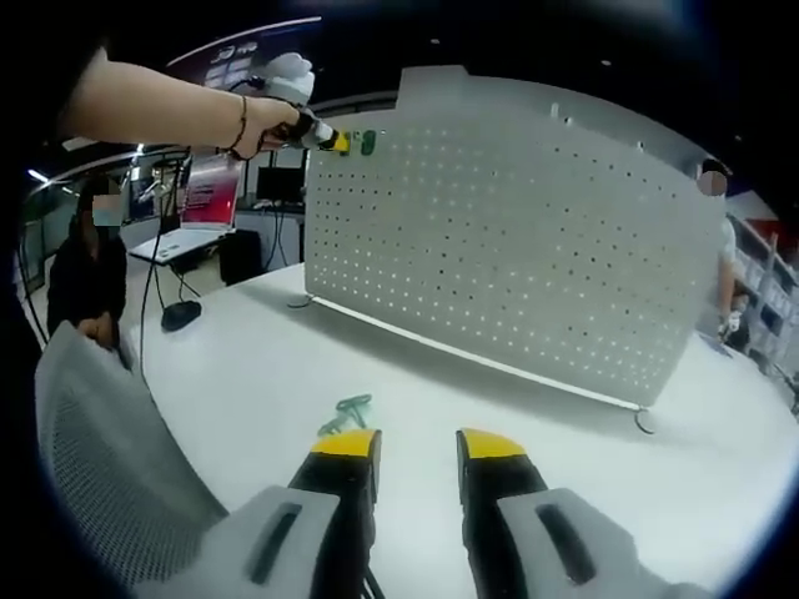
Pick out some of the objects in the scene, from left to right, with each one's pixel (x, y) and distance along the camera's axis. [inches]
black monitor: [274, 184], 94.0 in
white pegboard: [516, 237], 12.8 in

